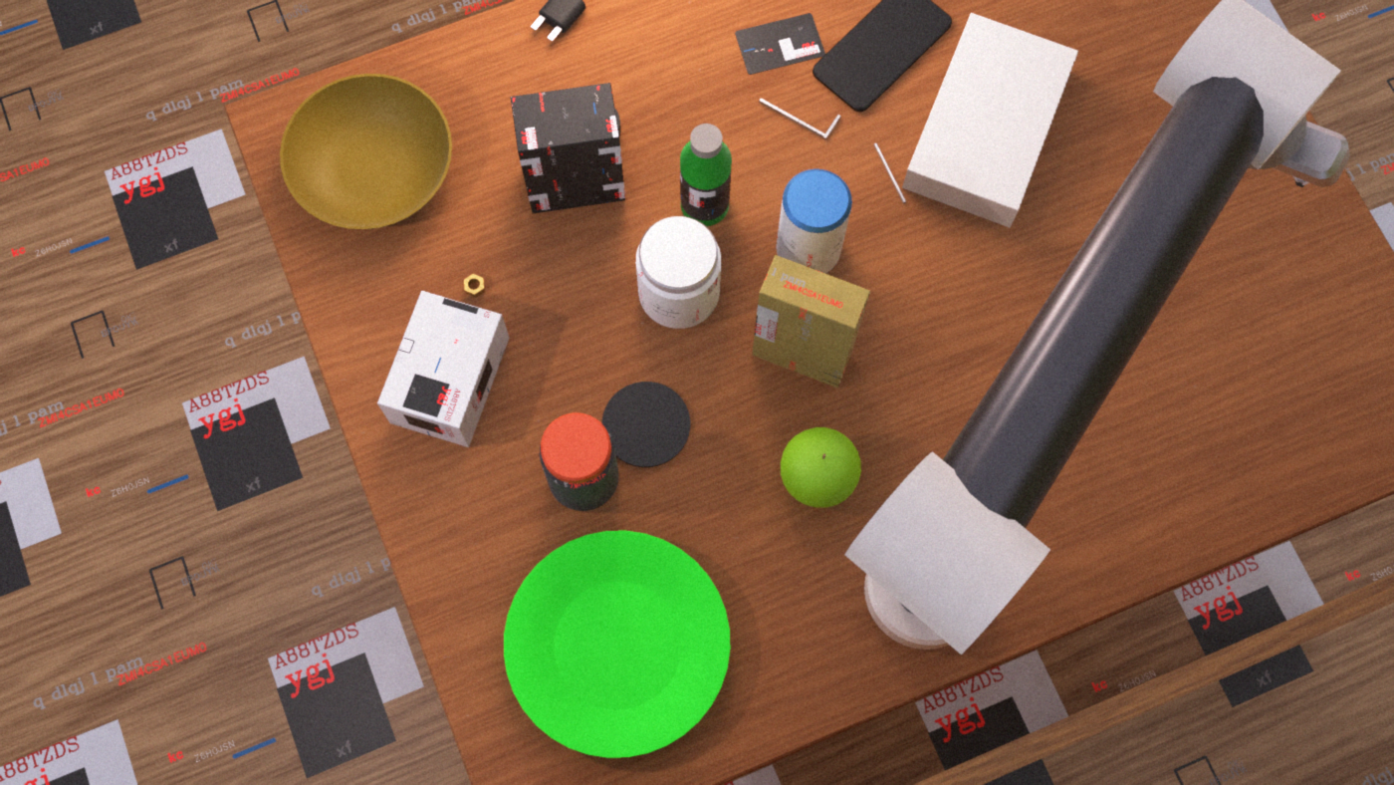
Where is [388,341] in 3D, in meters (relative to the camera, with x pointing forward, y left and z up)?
(1.559, 0.308, 0.051)

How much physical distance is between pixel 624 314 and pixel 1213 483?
601 mm

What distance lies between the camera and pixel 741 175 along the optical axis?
161.5 centimetres

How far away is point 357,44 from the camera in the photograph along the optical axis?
7.723ft

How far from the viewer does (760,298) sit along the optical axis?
4.605ft

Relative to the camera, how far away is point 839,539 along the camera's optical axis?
150.0cm

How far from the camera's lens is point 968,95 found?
1.596 m

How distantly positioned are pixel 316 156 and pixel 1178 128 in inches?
35.54

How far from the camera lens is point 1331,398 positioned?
1.545 meters

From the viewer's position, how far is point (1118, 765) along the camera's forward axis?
203.9 centimetres

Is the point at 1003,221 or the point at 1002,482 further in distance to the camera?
the point at 1003,221

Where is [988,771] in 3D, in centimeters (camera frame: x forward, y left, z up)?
(117.5, -21.9, -28.5)

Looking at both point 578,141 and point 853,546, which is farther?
point 578,141

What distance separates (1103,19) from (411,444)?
2.815 ft

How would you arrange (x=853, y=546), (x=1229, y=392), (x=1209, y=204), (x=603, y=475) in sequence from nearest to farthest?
(x=853, y=546), (x=1209, y=204), (x=603, y=475), (x=1229, y=392)

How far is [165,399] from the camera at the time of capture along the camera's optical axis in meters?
2.184

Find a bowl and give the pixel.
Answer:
(365, 151)

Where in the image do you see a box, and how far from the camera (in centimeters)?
[808,321], 140.9 centimeters

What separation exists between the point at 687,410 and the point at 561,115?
310mm
